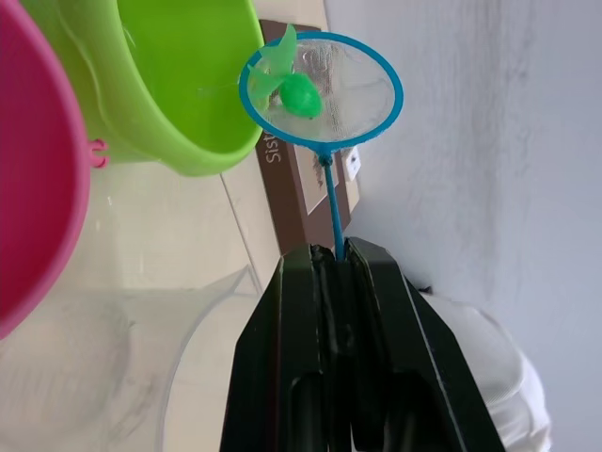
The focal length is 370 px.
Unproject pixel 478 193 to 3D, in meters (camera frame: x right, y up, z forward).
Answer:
(0.314, 0.052, 0.648)

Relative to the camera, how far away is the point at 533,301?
714 millimetres

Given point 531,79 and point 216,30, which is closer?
point 216,30

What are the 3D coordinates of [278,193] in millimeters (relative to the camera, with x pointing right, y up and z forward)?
(-24, 32, 402)

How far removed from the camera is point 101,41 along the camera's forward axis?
0.13 m

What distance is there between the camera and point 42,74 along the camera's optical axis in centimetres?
12.2

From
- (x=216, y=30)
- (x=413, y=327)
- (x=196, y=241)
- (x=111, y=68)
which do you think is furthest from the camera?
(x=196, y=241)

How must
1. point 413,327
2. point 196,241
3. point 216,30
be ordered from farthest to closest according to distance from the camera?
point 196,241
point 216,30
point 413,327

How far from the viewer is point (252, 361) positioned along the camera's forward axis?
62 mm

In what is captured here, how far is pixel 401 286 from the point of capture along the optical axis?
0.07 metres

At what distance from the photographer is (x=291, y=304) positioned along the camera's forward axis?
65 millimetres

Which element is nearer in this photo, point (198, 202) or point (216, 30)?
point (216, 30)

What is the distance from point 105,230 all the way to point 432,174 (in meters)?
0.57

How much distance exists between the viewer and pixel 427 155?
0.64 m

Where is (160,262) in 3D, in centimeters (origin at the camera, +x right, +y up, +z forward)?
(-10.0, -2.8, 26.1)

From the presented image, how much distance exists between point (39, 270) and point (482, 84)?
0.61 m

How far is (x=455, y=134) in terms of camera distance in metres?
0.61

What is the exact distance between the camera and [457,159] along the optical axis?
0.63 meters

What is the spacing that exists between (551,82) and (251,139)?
537mm

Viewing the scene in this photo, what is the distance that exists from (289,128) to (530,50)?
0.53m

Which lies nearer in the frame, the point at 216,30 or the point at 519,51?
the point at 216,30

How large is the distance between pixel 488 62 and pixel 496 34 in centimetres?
3.8

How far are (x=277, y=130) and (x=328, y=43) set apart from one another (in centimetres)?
6.2
